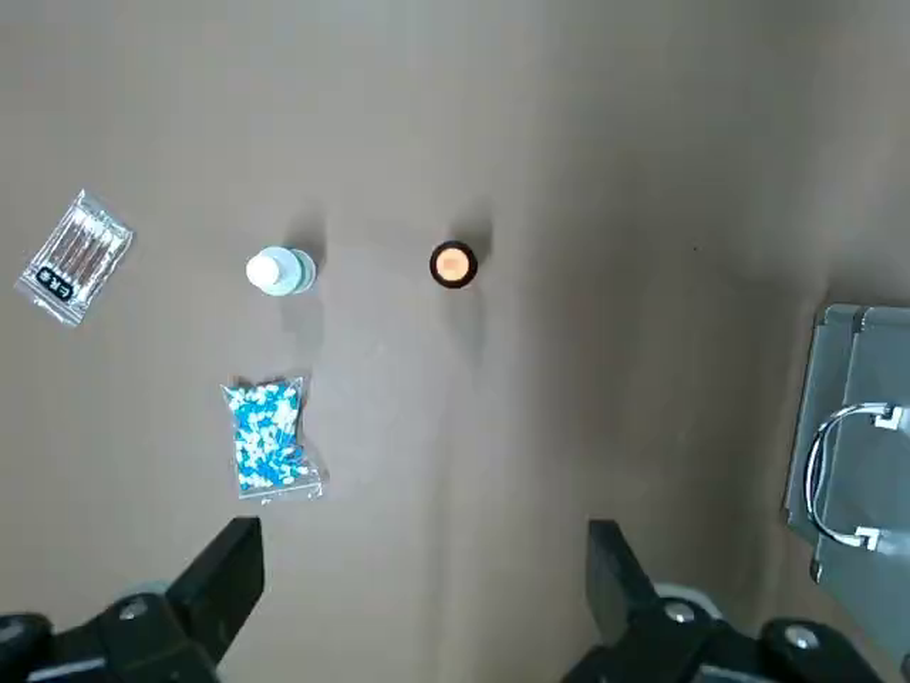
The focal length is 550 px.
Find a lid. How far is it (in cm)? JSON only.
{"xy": [853, 470], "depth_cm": 45.1}
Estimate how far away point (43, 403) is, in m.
0.614
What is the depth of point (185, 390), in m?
0.610
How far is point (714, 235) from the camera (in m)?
0.579
